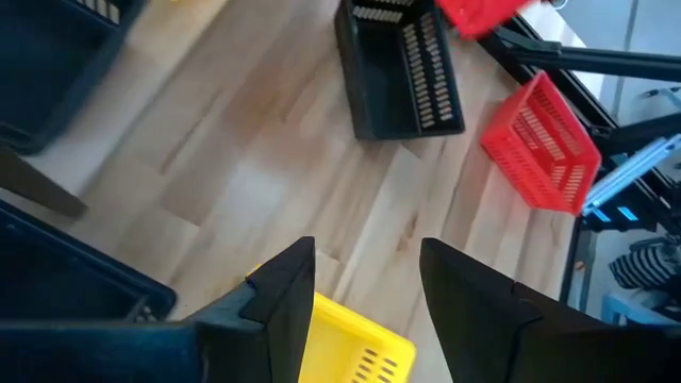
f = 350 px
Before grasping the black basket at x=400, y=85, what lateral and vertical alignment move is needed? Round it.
Slide 5 centimeters right and 4 centimeters up.

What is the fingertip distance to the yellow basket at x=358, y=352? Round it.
The yellow basket at x=358, y=352 is 24 centimeters away.

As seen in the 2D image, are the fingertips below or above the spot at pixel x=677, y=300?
The fingertips appear above the spot at pixel x=677, y=300 in the 2D image.

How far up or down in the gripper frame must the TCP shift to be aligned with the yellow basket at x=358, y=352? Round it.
Move 19 centimeters down.

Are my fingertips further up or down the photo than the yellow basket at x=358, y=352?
The fingertips are further up in the photo.

